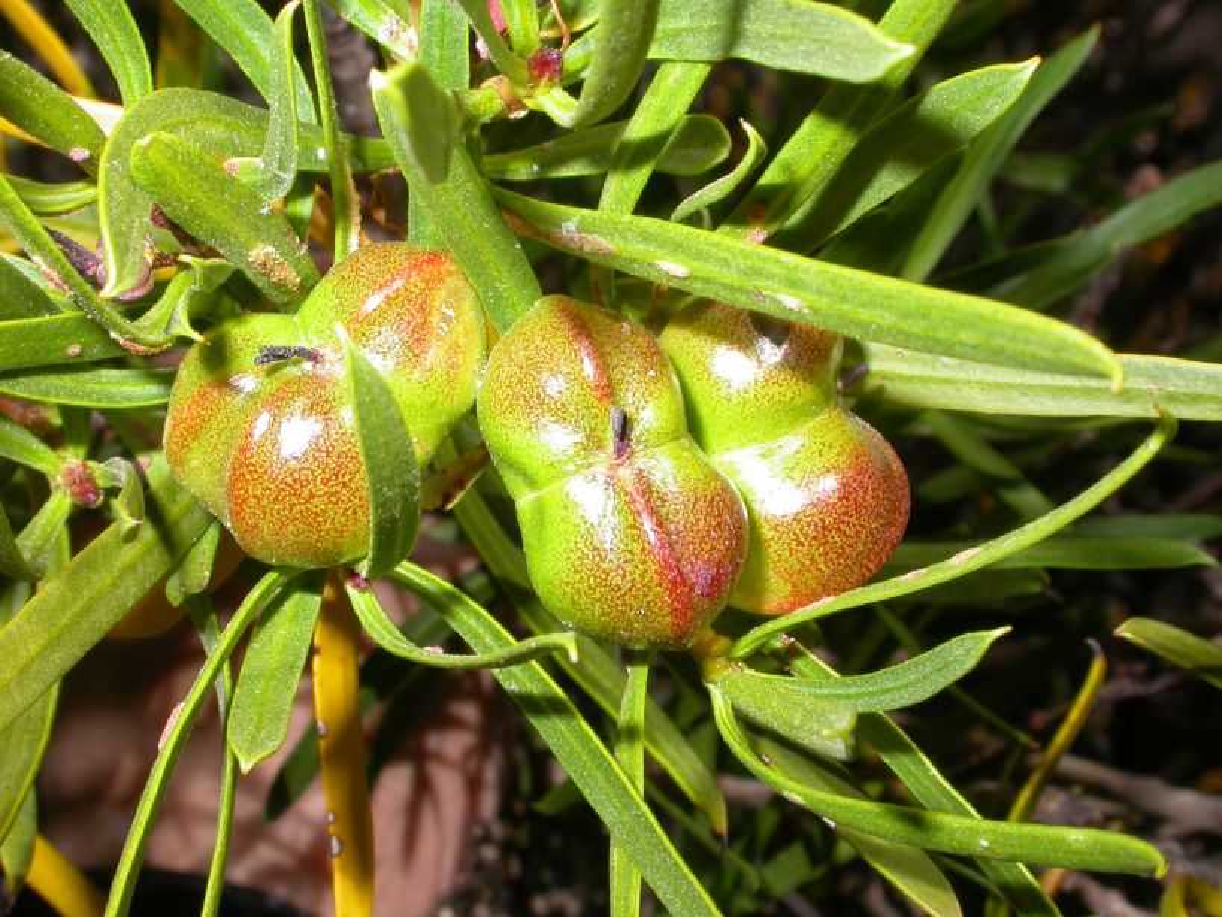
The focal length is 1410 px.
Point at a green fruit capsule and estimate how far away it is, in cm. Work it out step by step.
Location: (610, 478)
Endpoints: (535, 308), (681, 645)
Span in pixels = sqrt((681 - 535)**2 + (645 - 308)**2) = 367 px
Physical span ~ 1.3 cm
Distance = focal length * physical span / span in pixels = 1410 * 1.3 / 367 = 5.0 cm
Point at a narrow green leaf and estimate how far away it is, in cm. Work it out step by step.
Location: (813, 291)
Endpoints: (495, 193), (1118, 363)
Span in pixels = sqrt((1118 - 495)**2 + (363 - 193)**2) = 646 px
Physical span ~ 2.0 cm
Distance = focal length * physical span / span in pixels = 1410 * 2.0 / 646 = 4.4 cm
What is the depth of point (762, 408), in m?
0.05
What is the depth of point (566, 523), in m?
0.05
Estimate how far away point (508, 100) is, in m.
0.05
